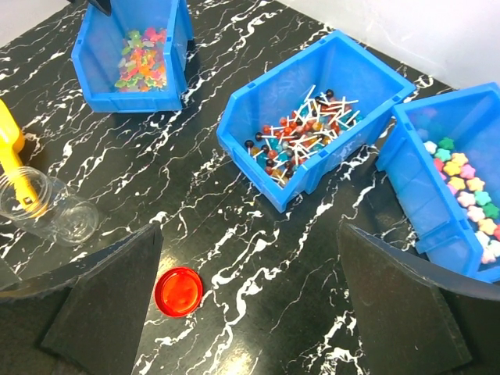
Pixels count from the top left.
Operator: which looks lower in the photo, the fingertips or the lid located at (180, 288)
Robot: The lid located at (180, 288) is lower in the photo.
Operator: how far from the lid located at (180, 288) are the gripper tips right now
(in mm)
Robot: It's 307mm.
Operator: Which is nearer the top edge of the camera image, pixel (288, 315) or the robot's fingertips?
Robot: The robot's fingertips are closer to the top edge than pixel (288, 315).
